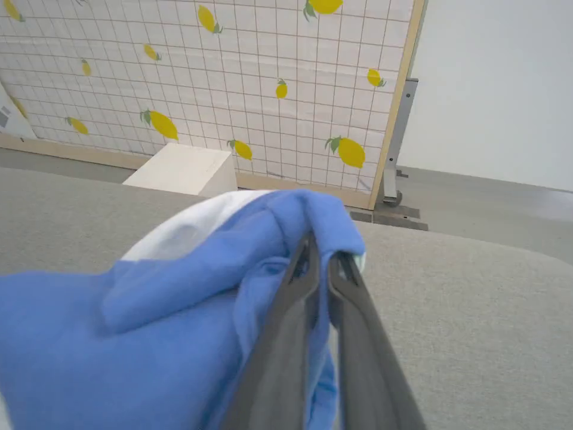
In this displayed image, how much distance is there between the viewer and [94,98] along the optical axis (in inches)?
37.43

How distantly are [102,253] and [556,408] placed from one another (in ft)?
1.566

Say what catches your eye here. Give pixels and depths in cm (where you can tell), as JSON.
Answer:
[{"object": "lemon-patterned screen", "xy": [229, 71], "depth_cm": 77.8}, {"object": "white wall", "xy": [557, 89], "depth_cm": 72.5}, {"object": "garment", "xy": [169, 311]}]

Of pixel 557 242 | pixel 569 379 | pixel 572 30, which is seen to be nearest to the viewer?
pixel 569 379

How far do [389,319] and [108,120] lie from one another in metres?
1.068

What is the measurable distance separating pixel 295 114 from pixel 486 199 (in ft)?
2.472

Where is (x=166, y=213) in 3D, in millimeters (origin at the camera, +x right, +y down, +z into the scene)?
(-159, -2, 409)

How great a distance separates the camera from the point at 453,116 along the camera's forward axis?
2.793 feet

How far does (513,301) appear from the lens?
0.305 m

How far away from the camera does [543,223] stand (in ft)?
2.963

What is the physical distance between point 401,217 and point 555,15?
64.0 cm

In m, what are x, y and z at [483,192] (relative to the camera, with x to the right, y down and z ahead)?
(0.705, -0.080, 0.991)

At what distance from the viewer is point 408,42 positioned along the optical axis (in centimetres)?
61.8

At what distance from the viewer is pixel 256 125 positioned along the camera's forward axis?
860 millimetres

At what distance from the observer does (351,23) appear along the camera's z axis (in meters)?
0.628

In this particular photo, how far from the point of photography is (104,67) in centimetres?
86.9

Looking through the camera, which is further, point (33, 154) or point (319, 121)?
point (33, 154)

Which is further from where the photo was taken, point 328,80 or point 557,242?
point 557,242
